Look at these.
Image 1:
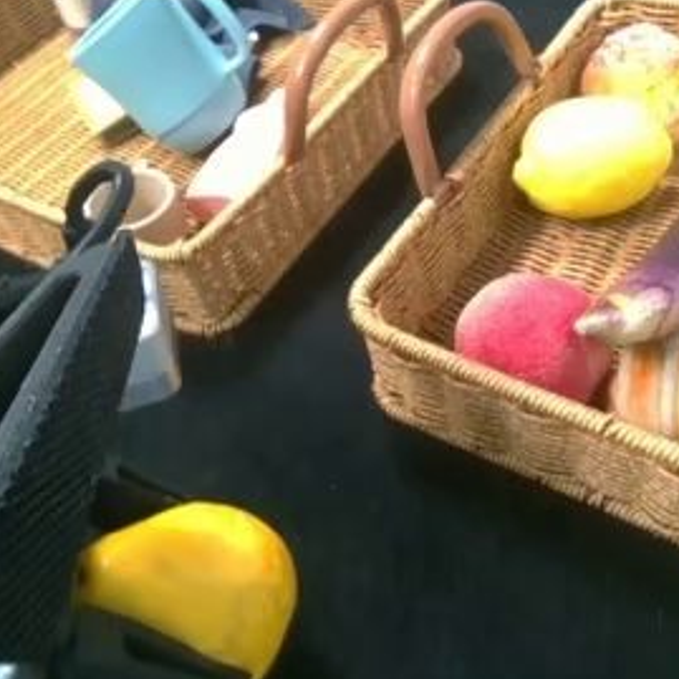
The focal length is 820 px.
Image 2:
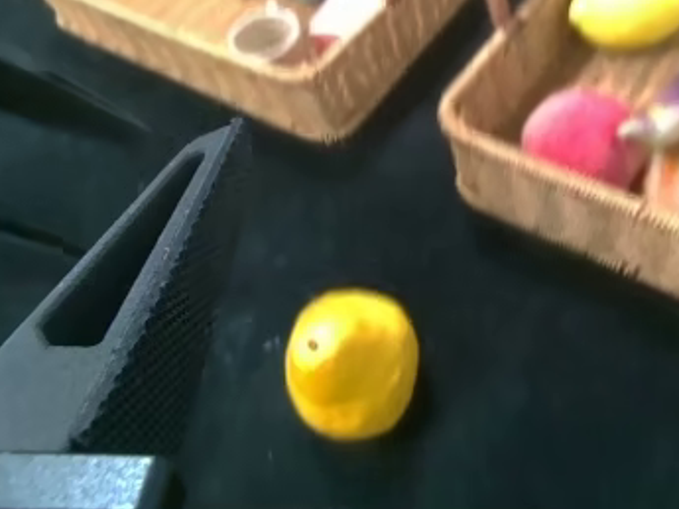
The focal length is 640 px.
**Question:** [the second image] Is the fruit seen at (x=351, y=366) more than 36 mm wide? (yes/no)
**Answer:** yes

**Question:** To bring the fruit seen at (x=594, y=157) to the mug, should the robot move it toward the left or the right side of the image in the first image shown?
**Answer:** left

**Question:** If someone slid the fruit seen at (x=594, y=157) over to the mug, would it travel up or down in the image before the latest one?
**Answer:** up

